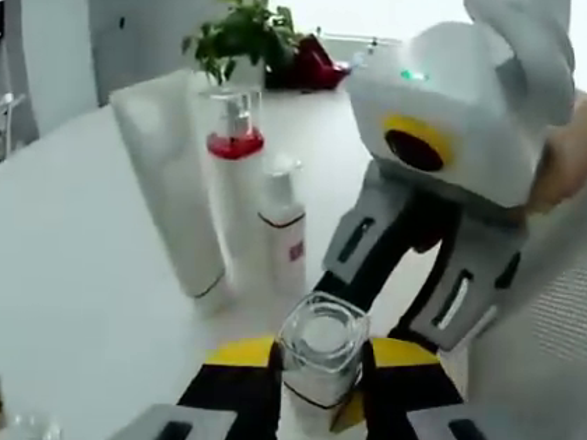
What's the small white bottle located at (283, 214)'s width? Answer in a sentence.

Side to side, the width of the small white bottle located at (283, 214) is about 0.030 m.

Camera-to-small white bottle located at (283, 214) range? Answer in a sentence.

From where the picture was taken, the small white bottle located at (283, 214) is about 0.198 m away.

